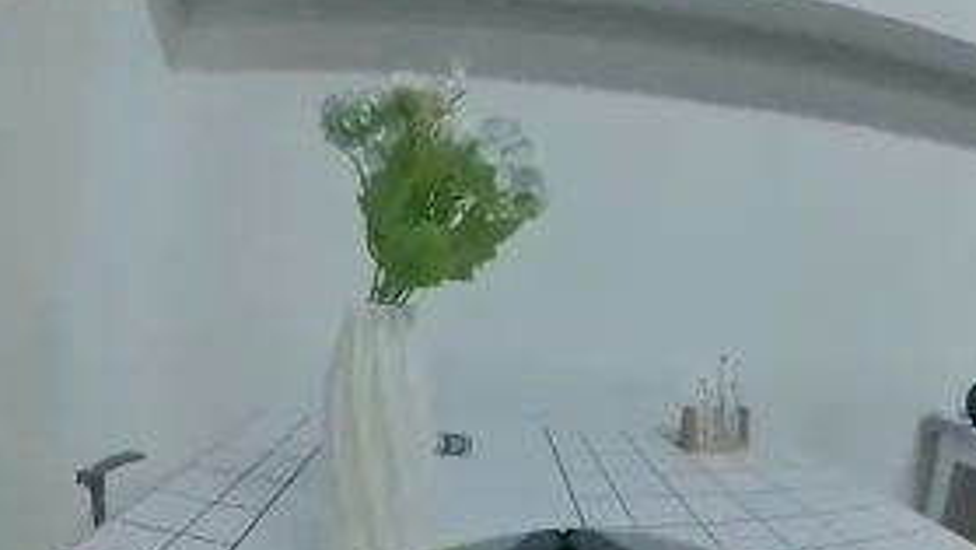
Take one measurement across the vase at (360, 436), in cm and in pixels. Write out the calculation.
Real span ≈ 6.1 cm
Opposite edges: (324, 439), (422, 433)
Span in pixels = sqrt((422 - 324)^2 + (439 - 433)^2) = 98 px
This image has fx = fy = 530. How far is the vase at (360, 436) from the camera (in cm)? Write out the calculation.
Distance from the camera = focal length * real span / span in pixels = 530 * 6.1 / 98 = 33.0 cm
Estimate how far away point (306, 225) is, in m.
0.871
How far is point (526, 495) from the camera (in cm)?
53.8
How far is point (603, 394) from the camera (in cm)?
92.1
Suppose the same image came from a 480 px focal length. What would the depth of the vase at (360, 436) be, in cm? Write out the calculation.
Distance from the camera = focal length * real span / span in pixels = 480 * 6.1 / 98 = 29.9 cm
